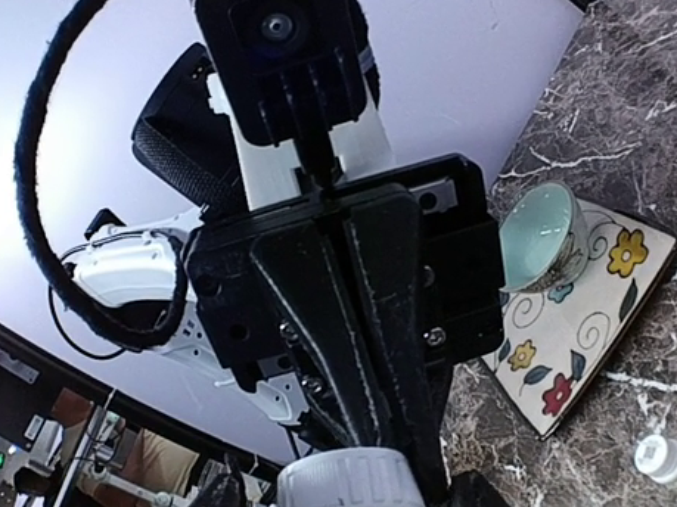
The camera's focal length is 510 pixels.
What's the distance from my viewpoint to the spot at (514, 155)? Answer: 0.732 meters
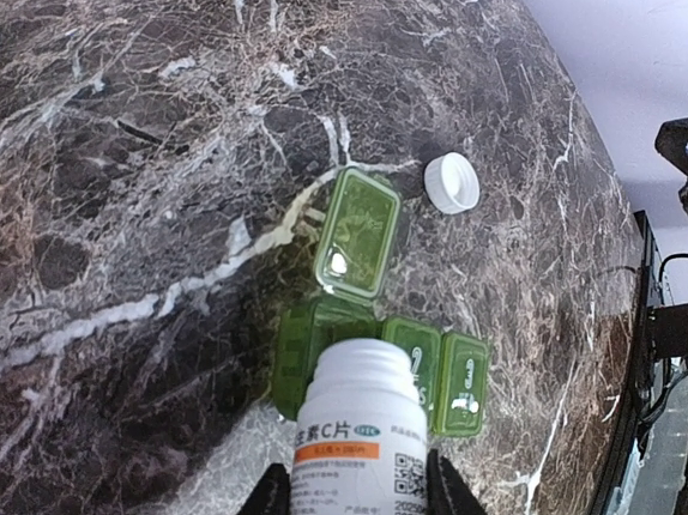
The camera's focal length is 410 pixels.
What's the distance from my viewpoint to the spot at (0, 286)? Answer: 0.087 meters
